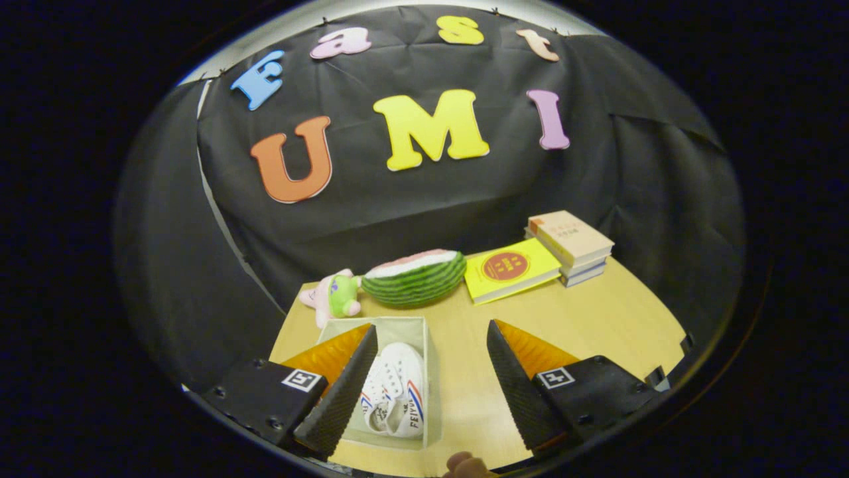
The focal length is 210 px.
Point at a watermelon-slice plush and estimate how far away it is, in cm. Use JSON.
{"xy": [415, 277], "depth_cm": 50.6}
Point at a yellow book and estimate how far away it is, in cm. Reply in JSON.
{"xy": [509, 268], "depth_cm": 57.4}
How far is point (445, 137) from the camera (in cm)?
61.1
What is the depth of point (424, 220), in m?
0.73
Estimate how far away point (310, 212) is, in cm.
64.4
